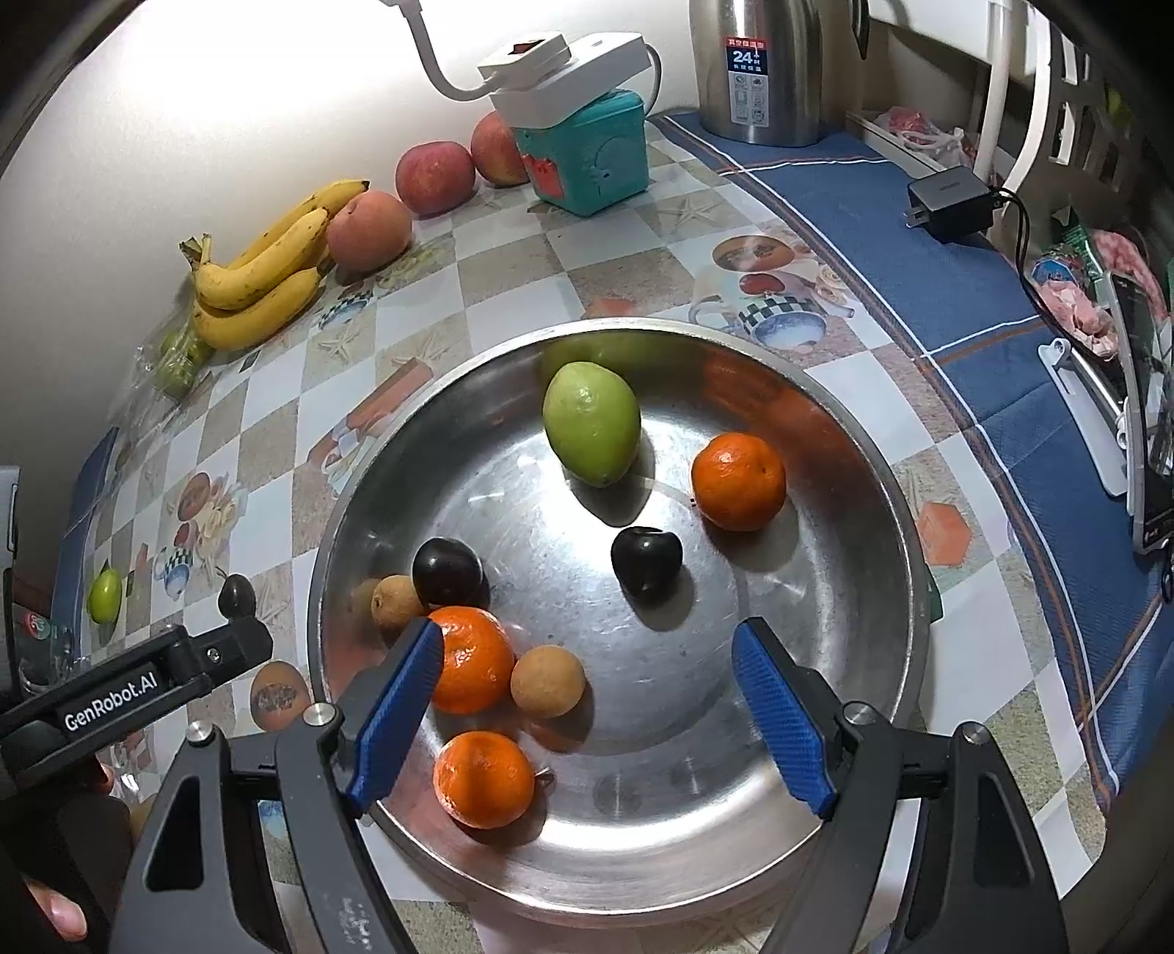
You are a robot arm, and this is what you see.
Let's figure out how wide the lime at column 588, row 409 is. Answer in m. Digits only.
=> 0.042
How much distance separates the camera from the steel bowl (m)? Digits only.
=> 0.136
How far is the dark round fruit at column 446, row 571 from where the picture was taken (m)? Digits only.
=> 0.168
